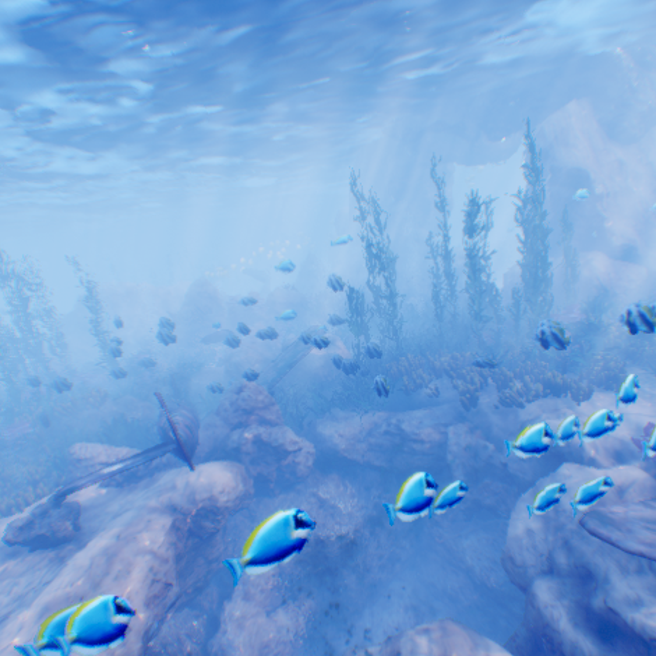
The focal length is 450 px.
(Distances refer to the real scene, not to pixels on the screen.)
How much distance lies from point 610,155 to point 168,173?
3001 cm

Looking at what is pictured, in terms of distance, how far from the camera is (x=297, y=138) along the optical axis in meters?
31.3

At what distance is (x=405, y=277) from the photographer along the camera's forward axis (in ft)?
124

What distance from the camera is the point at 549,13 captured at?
17.0 metres

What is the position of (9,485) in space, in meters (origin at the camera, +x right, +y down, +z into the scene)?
(-10.13, 5.10, 14.83)

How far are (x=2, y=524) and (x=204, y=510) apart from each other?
4.89 meters

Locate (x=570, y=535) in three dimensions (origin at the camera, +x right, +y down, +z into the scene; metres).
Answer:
(4.91, 4.20, 8.37)

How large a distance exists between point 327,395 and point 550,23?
679 inches

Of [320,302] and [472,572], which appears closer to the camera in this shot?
[472,572]

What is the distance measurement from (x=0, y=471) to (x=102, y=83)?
14.0 metres

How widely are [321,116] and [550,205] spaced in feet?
44.8

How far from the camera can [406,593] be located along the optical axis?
45.9ft

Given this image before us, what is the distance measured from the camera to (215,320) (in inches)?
1204

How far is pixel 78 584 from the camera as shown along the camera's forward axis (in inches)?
326

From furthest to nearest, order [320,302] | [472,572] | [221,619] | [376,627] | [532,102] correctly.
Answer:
[320,302] > [532,102] > [376,627] > [472,572] > [221,619]

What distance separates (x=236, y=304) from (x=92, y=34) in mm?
18020

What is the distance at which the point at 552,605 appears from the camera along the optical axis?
7.42 meters

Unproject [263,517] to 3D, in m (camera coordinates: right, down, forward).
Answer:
(-1.87, 5.61, 12.96)

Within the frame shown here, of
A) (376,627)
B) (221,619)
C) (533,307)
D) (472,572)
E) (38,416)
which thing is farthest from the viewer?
(38,416)

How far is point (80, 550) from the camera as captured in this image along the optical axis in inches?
360

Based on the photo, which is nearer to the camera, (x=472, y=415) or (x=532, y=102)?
(x=472, y=415)

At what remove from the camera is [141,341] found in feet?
103

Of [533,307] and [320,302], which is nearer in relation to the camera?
[533,307]
